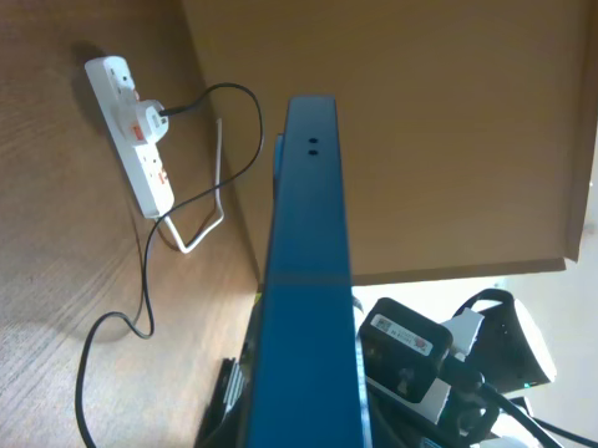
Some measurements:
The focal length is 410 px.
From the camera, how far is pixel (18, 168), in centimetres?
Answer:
36.6 cm
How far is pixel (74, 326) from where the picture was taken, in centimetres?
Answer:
40.3 cm
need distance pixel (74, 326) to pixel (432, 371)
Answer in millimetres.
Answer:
357 mm
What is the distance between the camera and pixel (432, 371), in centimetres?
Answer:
18.9 cm
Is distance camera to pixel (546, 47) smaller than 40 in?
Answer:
yes
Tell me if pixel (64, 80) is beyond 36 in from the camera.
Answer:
no
